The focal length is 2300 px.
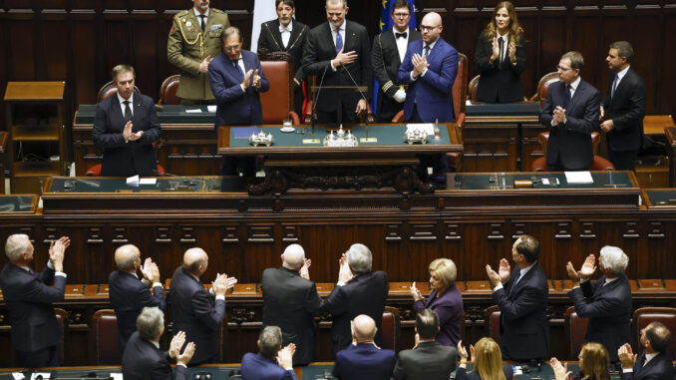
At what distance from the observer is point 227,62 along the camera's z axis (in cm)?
1917

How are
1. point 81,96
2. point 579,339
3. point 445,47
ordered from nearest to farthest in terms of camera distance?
point 579,339, point 445,47, point 81,96

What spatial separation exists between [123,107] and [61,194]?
1.09 metres

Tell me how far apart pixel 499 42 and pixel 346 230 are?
4.49m

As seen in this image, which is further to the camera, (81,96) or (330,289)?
(81,96)

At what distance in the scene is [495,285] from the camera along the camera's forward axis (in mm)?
15875

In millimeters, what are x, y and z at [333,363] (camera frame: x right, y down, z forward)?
(-31, 1206, 15961)

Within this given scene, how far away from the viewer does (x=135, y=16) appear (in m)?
24.9

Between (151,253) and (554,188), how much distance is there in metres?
3.21

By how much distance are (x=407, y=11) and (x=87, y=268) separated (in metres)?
4.40

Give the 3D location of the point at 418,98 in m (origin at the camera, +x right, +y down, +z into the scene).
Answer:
(0.69, -0.79, 19.86)

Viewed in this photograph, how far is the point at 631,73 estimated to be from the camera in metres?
20.0

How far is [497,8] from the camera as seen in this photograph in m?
21.7

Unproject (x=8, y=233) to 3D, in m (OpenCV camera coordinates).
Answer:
(-2.54, 0.34, 17.70)

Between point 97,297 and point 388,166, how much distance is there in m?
2.48

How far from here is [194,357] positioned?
51.3ft

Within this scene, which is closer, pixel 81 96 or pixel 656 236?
pixel 656 236

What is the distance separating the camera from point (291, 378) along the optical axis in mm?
14000

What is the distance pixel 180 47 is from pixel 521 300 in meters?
7.48

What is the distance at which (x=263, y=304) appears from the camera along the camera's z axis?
54.3 feet

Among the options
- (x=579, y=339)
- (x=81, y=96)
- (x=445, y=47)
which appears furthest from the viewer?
(x=81, y=96)

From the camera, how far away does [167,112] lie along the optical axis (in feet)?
71.9

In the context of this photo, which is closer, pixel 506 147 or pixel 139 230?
pixel 139 230
